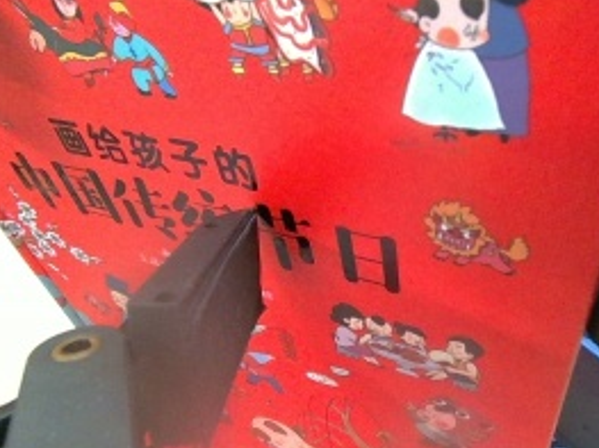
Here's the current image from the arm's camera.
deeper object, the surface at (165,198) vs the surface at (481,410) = The surface at (165,198)
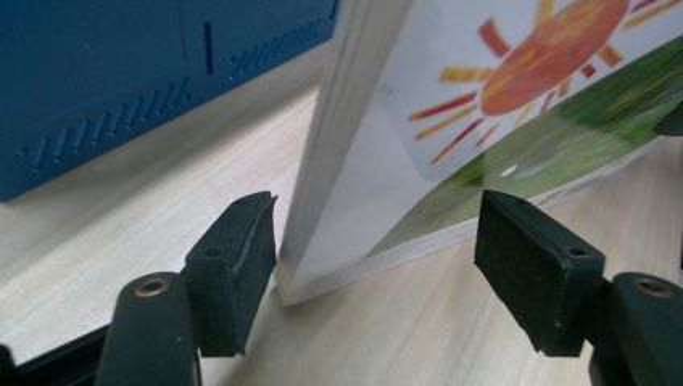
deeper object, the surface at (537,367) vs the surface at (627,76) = The surface at (537,367)
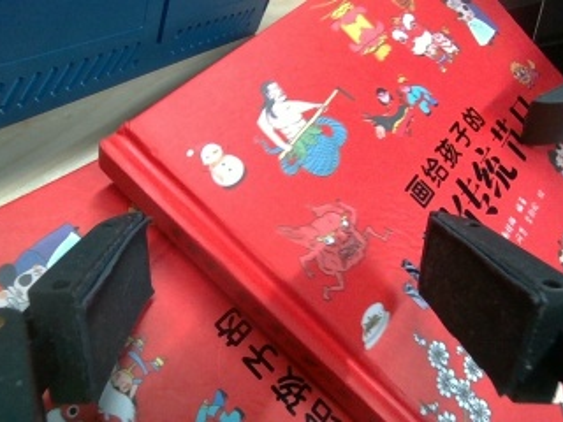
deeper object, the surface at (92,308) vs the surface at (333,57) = The surface at (333,57)
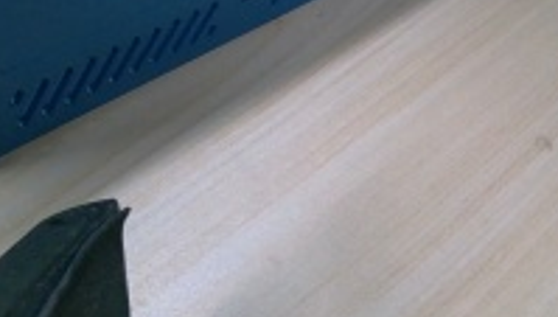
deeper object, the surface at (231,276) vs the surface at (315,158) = The surface at (315,158)
